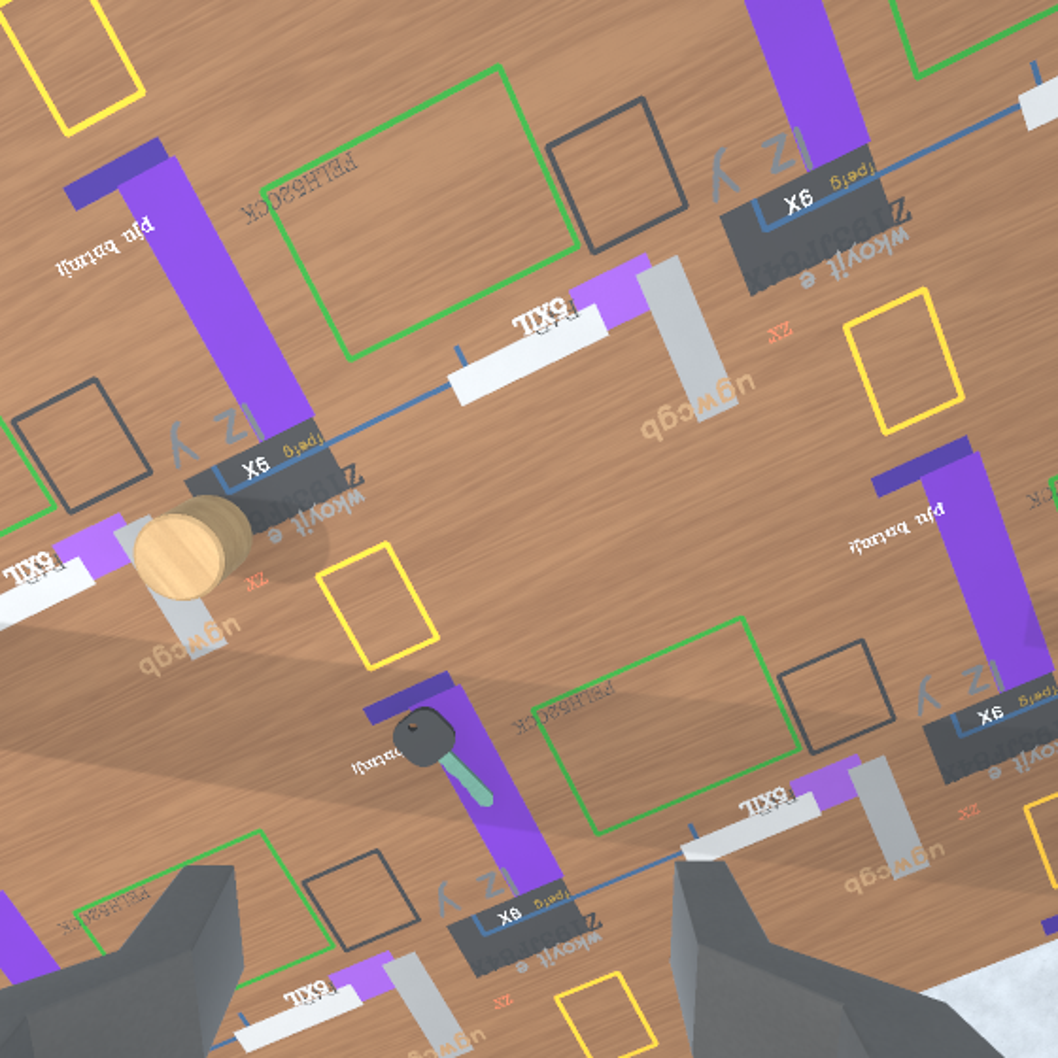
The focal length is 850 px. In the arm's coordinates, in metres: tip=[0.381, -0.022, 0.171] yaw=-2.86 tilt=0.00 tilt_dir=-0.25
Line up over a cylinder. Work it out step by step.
Cylinder: at (191, 546)
Going straight down, the gripper lands at: (495, 543)
Gap right in the picture ≈ -0.109 m
Gap up in the picture ≈ 0.009 m
Picture right, in the arm's axes = (cos(yaw), sin(yaw)) = (cos(-2.86), sin(-2.86)) = (-0.961, -0.278)
Picture up, in the arm's axes = (-sin(yaw), cos(yaw)) = (0.278, -0.961)
Move = gap right × picture right + gap up × picture up = -0.109 × (-0.961, -0.278) + 0.009 × (0.278, -0.961) = (0.107, 0.022) m
Goal = tip + move = (0.381, -0.022) + (0.107, 0.022) = (0.488, 0.000) m
Length of the move = √(0.107² + 0.022²) = 0.109 m
Lined up to begin with (within 0.02 m)? 0.109 ≥ 0.02, so no
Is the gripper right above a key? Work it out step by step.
Key: at (435, 749)
Going straight down, the gripper lands at: (495, 543)
Gap right in the picture ≈ -0.027 m
Gap up in the picture ≈ -0.091 m
Picture right, in the arm's axes = (cos(yaw), sin(yaw)) = (cos(-2.86), sin(-2.86)) = (-0.961, -0.278)
Picture up, in the arm's axes = (-sin(yaw), cos(yaw)) = (0.278, -0.961)
Move = gap right × picture right + gap up × picture up = -0.027 × (-0.961, -0.278) + (-0.091) × (0.278, -0.961) = (0.001, 0.095) m
Goal = tip + move = (0.381, -0.022) + (0.001, 0.095) = (0.382, 0.073) m
Length of the move = √(0.001² + 0.095²) = 0.095 m
Lined up (within 0.02 m)? 0.095 ≥ 0.02, so no
